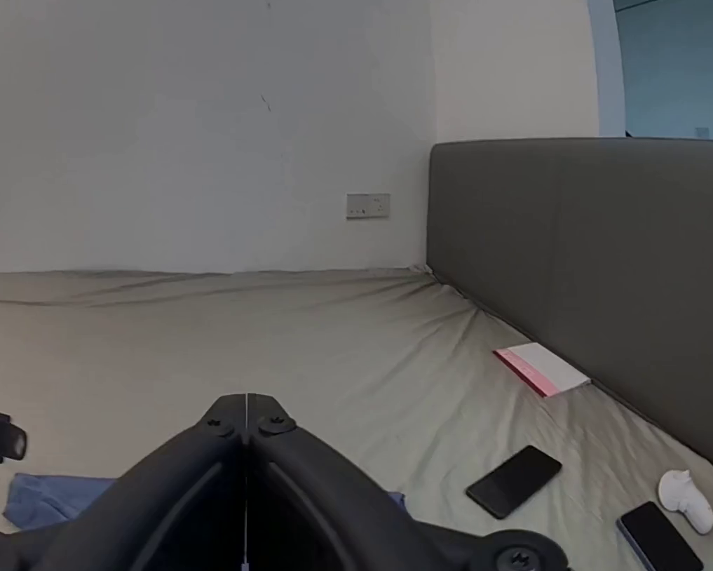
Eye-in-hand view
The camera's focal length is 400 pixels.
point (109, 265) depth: 4.3 ft
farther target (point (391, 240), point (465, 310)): point (391, 240)
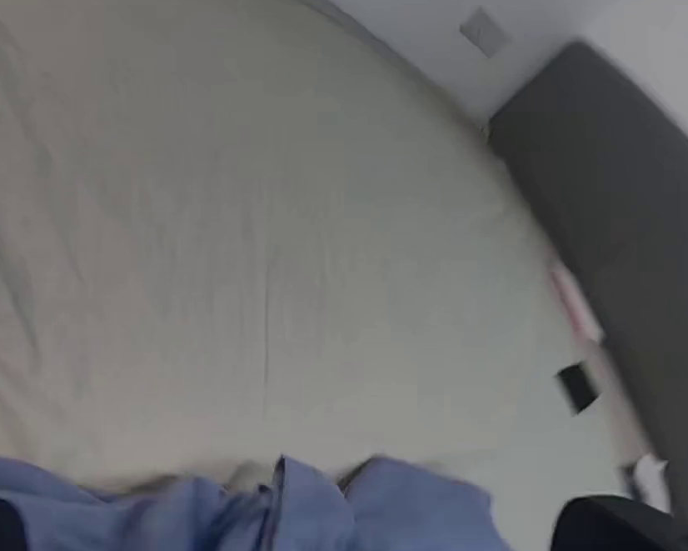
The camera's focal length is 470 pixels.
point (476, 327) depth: 2.3 ft
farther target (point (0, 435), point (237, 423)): point (237, 423)
